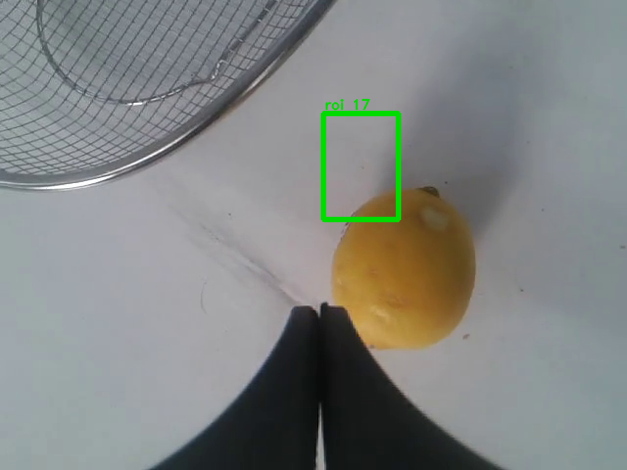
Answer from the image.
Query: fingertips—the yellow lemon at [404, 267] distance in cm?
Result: Distance is 6.4cm.
